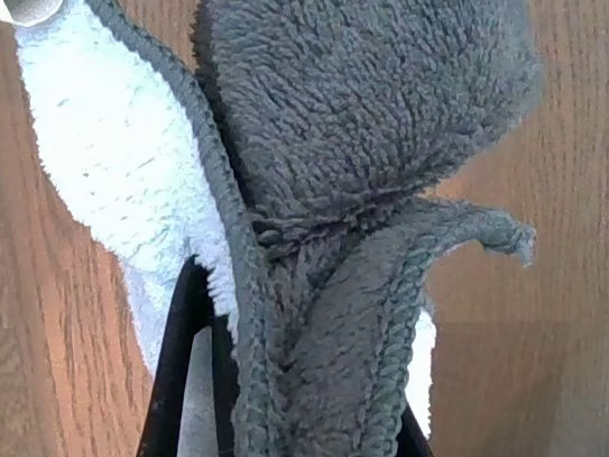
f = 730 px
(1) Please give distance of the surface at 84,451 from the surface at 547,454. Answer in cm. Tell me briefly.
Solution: A string stretched from the surface at 84,451 to the surface at 547,454 would measure 34.7 cm.
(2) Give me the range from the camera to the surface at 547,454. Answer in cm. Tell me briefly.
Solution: Measured from the camera, the surface at 547,454 is 56.2 cm away.
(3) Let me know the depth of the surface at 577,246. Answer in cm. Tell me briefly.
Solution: Measured from the camera, the surface at 577,246 is 51.0 cm away.
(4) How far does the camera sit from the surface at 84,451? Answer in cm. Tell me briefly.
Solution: The surface at 84,451 sits 51.7 cm from the camera.
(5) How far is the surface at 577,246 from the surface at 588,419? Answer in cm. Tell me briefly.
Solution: Straight-line distance, the surface at 577,246 to the surface at 588,419: 13.8 cm.
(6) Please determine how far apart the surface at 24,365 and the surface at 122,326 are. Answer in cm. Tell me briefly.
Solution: Going straight from the surface at 24,365 to the surface at 122,326 covers 7.8 cm.
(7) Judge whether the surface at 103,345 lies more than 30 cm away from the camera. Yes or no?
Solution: yes
